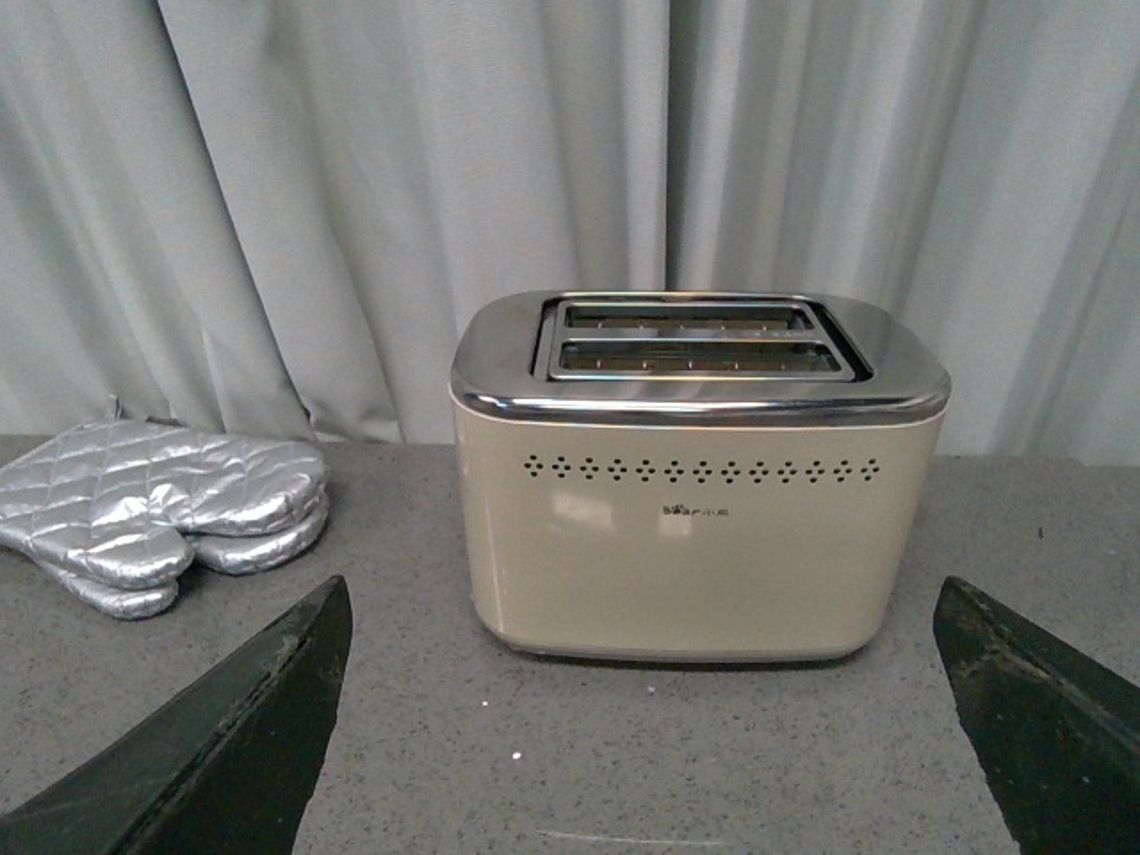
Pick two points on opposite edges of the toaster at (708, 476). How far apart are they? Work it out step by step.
True size: about 23.0 cm
Opposite edges: (462, 476), (923, 476)
Apparent size = 923 - 462 = 461 px
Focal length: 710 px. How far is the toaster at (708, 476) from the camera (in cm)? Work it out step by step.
Distance = focal length * true size / apparent size = 710 * 23.0 / 461 = 35.4 cm
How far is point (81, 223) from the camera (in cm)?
55.2
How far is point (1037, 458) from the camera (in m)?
0.61
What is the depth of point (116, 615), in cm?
45.0
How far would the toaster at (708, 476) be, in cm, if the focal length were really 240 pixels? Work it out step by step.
Distance = focal length * true size / apparent size = 240 * 23.0 / 461 = 12.0 cm
